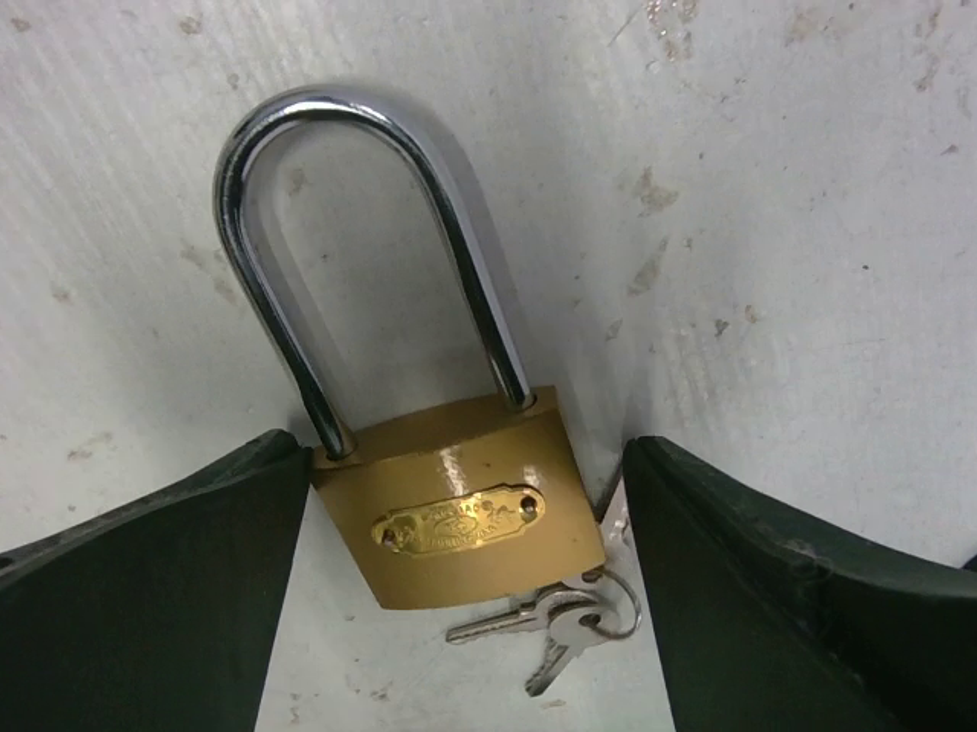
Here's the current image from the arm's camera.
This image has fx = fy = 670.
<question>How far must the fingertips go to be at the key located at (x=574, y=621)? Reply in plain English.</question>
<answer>The fingertips are 0.066 m from the key located at (x=574, y=621).</answer>
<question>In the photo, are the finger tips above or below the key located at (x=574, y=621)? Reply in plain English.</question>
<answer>In the photo, the finger tips are above the key located at (x=574, y=621).</answer>
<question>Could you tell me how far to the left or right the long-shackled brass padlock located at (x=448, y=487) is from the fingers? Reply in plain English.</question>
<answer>My estimate is 0.003 m left.</answer>
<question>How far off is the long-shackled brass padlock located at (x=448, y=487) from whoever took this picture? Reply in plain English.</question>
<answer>The camera is 0.138 m from the long-shackled brass padlock located at (x=448, y=487).</answer>
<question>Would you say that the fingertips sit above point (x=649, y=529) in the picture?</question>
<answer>Yes.</answer>
